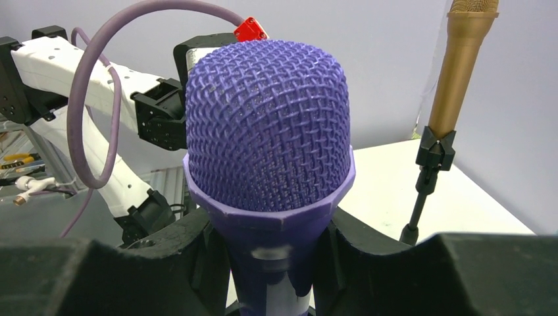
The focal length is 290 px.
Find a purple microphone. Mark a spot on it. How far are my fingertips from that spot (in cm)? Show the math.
Where the fingertips would meet: at (271, 192), depth ~ 14.9 cm
Purple microphone: at (270, 161), depth ~ 6.5 cm
Forward = object depth - fingertip depth = 6.5 - 14.9 = -8.4 cm
Right of the fingertips ~ 0.1 cm
Down from the fingertips ~ -1.7 cm
Straight-line distance = sqrt(forward**2 + right**2 + down**2) = sqrt((-8.4)**2 + 0.1**2 + (-1.7)**2) = 8.6 cm
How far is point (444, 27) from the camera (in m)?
0.742
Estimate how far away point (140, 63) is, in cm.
65.0
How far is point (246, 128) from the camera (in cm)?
6.3
